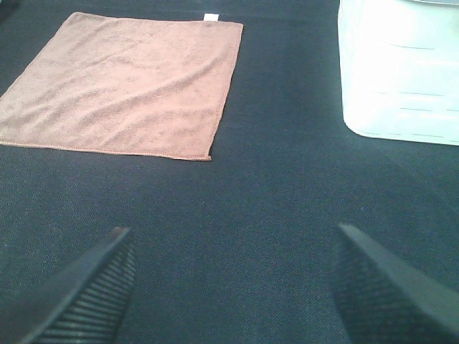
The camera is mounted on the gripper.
Are my fingertips within 20 cm of the bin @ 394,72? Answer yes or no.
no
